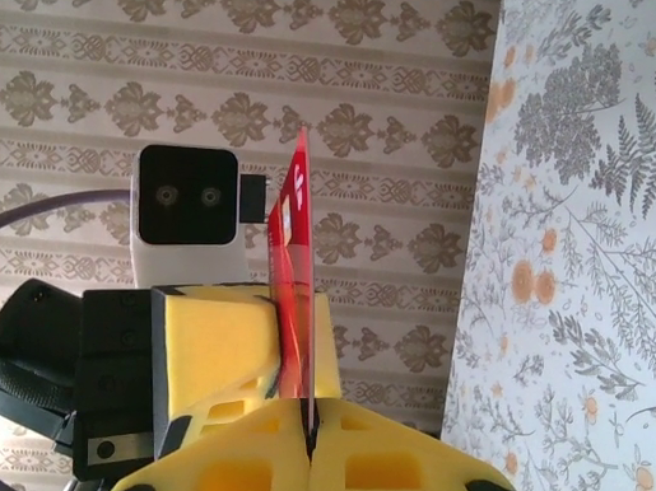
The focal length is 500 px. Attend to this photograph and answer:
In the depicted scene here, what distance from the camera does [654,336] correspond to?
0.982 feet

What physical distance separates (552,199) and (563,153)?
0.039m

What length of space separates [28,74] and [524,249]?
1.997 feet

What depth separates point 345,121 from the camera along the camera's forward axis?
63.6 centimetres

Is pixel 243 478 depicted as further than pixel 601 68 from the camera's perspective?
No

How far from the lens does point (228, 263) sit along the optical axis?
0.211 meters

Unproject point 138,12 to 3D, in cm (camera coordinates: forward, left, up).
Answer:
(59.4, 23.5, 28.9)

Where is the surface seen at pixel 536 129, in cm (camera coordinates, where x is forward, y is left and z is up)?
(45.8, -19.0, 10.6)

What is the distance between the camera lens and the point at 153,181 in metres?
0.195

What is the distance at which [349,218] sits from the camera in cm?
65.6

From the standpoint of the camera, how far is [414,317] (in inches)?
26.95

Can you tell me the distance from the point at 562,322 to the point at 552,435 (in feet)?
0.289

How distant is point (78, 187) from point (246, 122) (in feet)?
0.761

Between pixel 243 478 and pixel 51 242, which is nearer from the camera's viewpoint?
pixel 243 478

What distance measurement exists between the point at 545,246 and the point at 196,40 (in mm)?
467

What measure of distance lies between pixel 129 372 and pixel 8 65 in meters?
0.590

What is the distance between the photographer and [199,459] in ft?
0.225

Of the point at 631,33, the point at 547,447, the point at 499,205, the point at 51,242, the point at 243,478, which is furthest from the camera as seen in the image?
the point at 51,242

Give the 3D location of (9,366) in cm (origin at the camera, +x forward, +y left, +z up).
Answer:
(22.8, 15.1, -5.8)

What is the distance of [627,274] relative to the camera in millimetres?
326

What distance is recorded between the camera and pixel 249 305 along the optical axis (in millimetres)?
129

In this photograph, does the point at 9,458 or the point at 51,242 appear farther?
the point at 9,458

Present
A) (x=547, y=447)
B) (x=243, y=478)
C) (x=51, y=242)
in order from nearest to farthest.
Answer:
1. (x=243, y=478)
2. (x=547, y=447)
3. (x=51, y=242)
